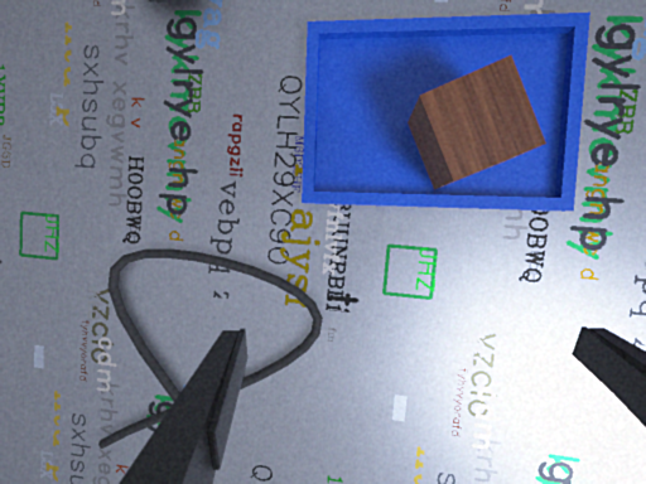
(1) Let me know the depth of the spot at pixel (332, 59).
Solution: approx. 219 millimeters
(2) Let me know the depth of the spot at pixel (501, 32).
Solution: approx. 203 millimeters
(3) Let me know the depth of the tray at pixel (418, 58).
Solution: approx. 212 millimeters
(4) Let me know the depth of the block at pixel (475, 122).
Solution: approx. 167 millimeters
